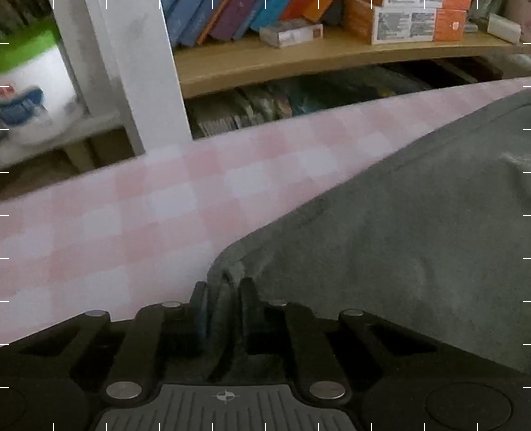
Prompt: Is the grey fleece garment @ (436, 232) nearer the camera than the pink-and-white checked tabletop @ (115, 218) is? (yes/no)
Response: yes

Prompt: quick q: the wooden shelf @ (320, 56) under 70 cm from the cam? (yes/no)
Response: yes

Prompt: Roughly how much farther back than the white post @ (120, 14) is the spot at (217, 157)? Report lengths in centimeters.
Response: approx. 7.3 cm

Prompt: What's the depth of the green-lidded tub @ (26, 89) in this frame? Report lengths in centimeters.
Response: approx. 22.2 cm

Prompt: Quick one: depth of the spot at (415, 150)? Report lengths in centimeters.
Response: approx. 22.3 cm

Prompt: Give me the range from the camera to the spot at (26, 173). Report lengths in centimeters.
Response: approx. 27.2 cm

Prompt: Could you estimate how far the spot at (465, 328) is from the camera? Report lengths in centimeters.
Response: approx. 14.0 cm

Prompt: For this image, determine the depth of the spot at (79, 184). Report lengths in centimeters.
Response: approx. 23.1 cm

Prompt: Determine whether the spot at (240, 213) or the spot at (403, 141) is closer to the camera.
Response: the spot at (240, 213)

